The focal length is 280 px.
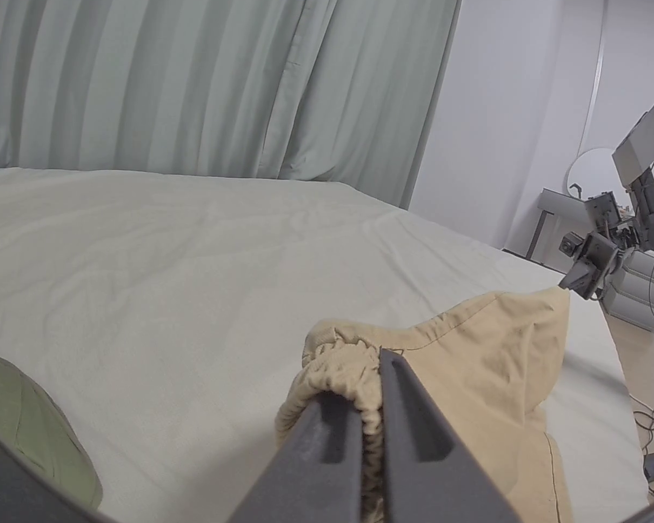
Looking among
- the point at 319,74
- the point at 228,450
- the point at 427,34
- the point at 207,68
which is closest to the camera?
the point at 228,450

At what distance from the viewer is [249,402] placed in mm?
280

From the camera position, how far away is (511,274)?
788mm

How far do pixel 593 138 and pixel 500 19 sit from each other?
1.32m

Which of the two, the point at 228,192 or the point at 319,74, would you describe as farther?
the point at 319,74

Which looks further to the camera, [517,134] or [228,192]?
[517,134]

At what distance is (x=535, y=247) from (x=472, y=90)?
1.50 metres

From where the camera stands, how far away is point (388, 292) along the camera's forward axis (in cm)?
54.9

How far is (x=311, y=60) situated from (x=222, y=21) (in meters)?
0.46

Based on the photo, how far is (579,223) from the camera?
1752 millimetres

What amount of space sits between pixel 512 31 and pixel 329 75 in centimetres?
153.1

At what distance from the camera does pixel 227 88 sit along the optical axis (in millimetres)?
988

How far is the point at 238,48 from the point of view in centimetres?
90.5

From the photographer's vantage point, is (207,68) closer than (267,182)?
Yes

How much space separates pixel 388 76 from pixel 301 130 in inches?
27.36

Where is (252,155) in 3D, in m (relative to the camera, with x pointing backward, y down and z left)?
(-1.235, -0.480, 0.356)

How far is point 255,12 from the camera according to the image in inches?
33.69

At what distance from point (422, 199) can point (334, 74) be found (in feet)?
4.06

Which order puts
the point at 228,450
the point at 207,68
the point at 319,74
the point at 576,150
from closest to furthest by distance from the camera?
the point at 228,450 → the point at 207,68 → the point at 319,74 → the point at 576,150

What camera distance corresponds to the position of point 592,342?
1.547 feet

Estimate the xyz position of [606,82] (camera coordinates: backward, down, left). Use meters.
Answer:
(-1.367, -1.462, -2.431)

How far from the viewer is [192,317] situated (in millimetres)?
366

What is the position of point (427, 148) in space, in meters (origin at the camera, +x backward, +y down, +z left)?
(-1.979, -0.877, -0.780)
